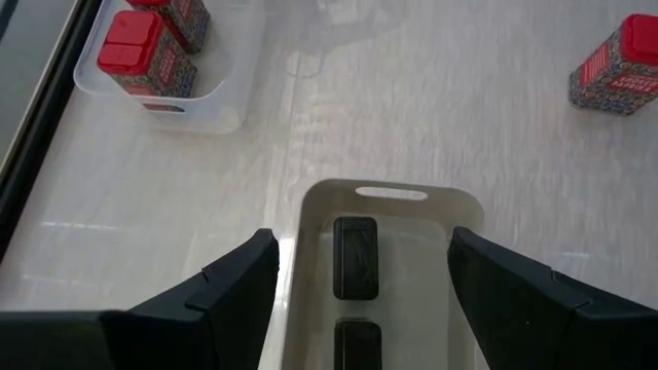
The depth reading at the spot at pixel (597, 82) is 13 in.
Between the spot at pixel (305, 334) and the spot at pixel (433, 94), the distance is 11 in.
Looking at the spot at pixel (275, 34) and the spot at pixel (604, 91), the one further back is the spot at pixel (275, 34).
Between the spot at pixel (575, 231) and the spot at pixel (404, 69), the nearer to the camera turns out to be the spot at pixel (575, 231).
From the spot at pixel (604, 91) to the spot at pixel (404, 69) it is 8 in.
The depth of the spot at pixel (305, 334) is 12 in.
